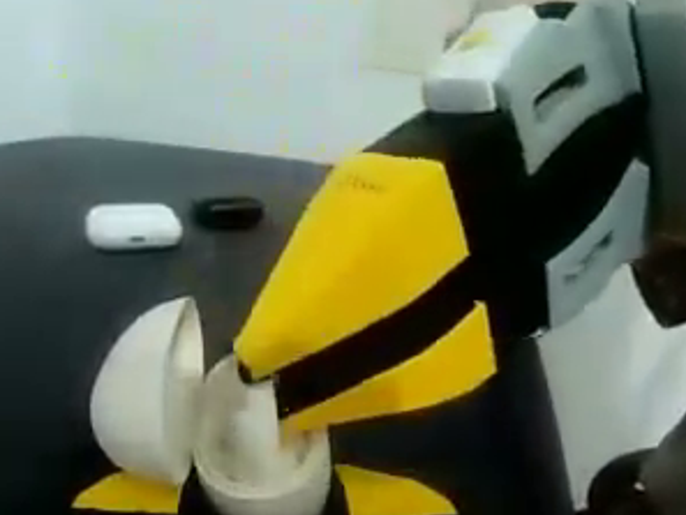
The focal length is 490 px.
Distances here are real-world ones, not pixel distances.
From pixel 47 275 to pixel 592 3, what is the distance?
0.850ft

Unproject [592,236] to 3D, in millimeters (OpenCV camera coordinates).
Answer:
(71, -5, 125)

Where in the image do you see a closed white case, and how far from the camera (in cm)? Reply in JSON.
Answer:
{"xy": [132, 222], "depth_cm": 28.2}

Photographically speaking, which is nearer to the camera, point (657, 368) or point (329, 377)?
point (329, 377)

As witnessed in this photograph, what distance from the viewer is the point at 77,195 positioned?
1.209ft

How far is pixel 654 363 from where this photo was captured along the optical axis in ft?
2.335

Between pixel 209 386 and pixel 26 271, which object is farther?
pixel 26 271

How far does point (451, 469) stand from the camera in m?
0.139

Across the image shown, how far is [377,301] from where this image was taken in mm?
95

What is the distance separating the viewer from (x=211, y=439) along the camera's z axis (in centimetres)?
8.8

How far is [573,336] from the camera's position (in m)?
0.728

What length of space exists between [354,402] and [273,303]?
0.027 meters

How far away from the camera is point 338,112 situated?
70.5cm

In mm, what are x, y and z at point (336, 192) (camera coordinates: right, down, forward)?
(-1, -13, 99)

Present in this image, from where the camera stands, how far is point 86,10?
2.288 ft

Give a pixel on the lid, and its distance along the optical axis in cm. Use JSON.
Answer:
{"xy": [144, 389], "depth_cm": 8.3}

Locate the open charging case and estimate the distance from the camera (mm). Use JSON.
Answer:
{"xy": [255, 456], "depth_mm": 86}

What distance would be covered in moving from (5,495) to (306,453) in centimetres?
8.0

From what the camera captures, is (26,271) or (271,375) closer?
(271,375)

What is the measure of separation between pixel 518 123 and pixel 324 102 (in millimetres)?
635
